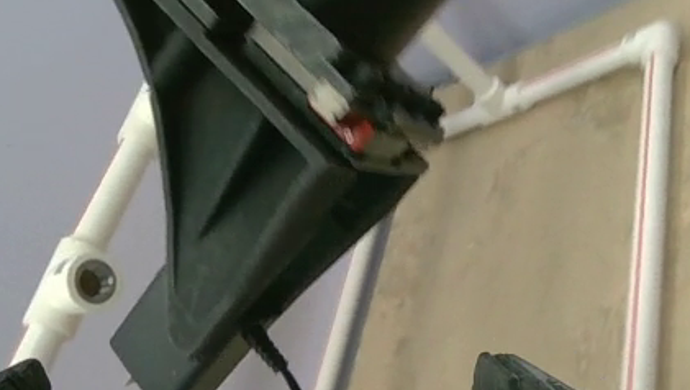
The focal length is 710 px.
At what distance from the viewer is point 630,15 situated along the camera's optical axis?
81.2cm

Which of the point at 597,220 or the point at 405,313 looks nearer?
the point at 597,220

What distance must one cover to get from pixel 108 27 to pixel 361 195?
2.098 feet

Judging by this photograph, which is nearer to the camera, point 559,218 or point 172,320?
point 172,320

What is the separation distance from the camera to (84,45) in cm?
75.2

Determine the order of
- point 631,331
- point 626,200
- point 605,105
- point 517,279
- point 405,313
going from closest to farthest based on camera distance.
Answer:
1. point 631,331
2. point 626,200
3. point 517,279
4. point 605,105
5. point 405,313

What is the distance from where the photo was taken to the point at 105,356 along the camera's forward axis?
0.67 metres

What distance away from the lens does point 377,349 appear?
80.5 cm

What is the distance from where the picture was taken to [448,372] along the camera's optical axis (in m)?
0.70

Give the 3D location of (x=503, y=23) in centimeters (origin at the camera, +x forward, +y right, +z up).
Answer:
(97.4, 21.1, 22.7)

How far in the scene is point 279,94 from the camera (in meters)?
0.19

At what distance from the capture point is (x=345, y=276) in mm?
895

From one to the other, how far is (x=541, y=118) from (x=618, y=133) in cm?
11.7

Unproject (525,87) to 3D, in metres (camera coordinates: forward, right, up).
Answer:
(0.832, 0.205, 0.121)

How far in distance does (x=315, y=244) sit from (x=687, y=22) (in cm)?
65.0

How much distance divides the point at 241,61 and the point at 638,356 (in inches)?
17.87

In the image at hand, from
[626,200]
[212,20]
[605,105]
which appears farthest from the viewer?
[605,105]

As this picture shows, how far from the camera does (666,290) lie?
1.900ft

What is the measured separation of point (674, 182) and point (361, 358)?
383 mm

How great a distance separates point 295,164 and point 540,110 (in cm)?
68.7

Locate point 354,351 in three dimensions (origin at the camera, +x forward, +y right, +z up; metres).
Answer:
(0.835, 0.011, -0.188)

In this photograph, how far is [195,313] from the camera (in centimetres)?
20.8

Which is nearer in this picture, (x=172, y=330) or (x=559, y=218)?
(x=172, y=330)
